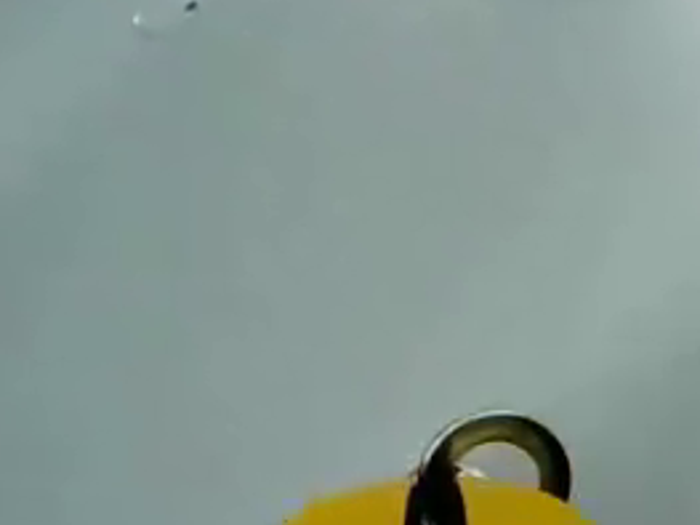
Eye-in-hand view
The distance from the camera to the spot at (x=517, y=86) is 0.296 m.
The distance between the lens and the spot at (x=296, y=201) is 0.277 m.
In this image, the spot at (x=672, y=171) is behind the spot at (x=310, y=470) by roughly 0.041 m.
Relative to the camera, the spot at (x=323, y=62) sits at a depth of 0.329 m.
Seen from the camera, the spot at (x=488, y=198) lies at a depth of 0.260 m.
